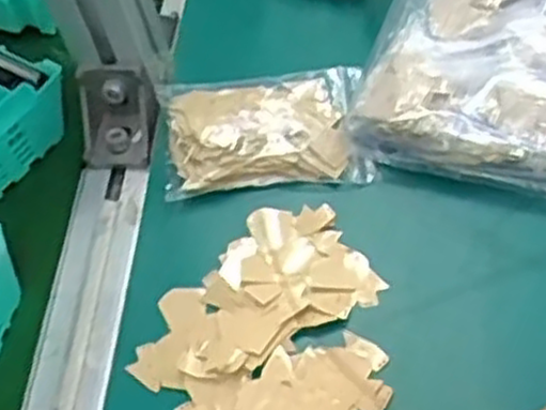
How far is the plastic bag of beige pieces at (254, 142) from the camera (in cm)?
45.5
